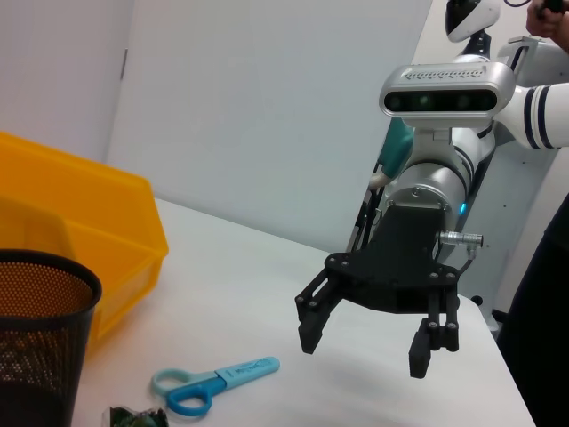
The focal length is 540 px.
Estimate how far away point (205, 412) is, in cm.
39.4
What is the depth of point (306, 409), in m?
0.439
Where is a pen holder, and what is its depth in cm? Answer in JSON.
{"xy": [41, 330], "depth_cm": 27.7}
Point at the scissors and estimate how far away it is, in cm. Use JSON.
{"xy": [213, 382], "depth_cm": 42.6}
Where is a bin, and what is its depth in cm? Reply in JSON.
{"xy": [90, 232], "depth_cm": 50.1}
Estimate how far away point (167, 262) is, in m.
0.630
